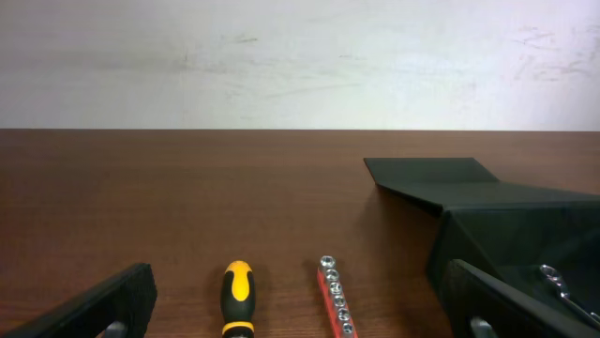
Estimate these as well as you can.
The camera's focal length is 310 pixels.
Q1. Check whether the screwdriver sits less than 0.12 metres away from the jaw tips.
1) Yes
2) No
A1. 2

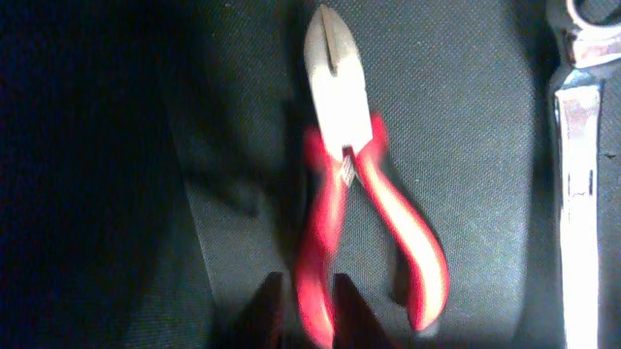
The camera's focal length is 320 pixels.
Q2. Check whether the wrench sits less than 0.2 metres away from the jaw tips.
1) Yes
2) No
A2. 1

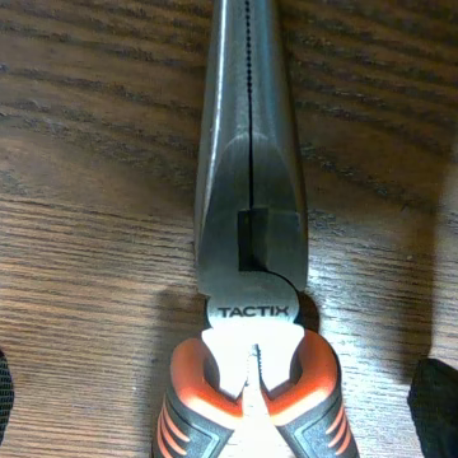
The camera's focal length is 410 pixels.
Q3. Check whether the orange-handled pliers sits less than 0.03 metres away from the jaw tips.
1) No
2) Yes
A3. 1

